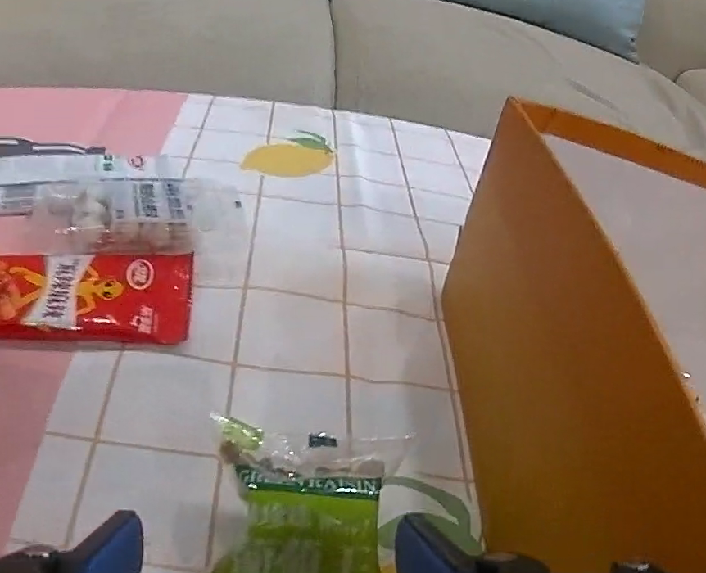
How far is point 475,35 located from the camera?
0.788 meters

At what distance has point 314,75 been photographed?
603mm

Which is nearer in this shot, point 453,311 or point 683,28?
point 453,311

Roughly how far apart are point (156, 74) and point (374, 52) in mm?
260

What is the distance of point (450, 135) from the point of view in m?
0.517

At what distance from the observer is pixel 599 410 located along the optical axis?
161 millimetres

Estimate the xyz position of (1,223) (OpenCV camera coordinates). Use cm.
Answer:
(-19.5, -4.2, 30.5)

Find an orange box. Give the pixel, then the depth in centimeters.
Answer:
(594, 351), 16.8 centimeters

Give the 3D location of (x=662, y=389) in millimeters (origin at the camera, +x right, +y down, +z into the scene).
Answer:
(76, 22, 134)

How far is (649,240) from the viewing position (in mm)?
310

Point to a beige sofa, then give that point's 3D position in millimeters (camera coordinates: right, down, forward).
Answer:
[117, 32], at (-240, -282, 588)

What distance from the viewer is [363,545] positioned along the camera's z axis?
15.4 cm

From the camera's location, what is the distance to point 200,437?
22.7cm

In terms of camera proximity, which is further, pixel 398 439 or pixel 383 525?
pixel 398 439

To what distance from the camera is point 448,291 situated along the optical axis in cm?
31.7

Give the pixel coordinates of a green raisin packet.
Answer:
[305, 539]

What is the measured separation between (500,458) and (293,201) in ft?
0.699

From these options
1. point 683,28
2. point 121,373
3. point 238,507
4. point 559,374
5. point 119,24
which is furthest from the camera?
point 683,28

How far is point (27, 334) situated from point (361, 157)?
10.82 inches

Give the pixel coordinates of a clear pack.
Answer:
(135,211)

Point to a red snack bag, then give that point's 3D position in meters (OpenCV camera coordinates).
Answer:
(69, 298), at (-0.128, 0.003, 0.259)

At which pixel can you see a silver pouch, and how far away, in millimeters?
(11, 187), 318 millimeters

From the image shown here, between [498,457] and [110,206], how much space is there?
0.223m
